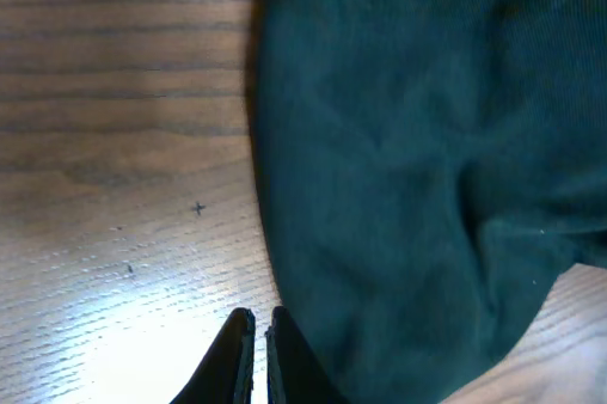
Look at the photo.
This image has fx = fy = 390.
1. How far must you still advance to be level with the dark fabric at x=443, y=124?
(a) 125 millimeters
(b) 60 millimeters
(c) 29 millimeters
a
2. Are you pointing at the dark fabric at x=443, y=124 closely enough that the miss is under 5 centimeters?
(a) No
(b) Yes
a
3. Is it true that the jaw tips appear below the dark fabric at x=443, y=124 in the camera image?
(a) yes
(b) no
a
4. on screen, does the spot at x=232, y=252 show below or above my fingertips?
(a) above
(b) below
a
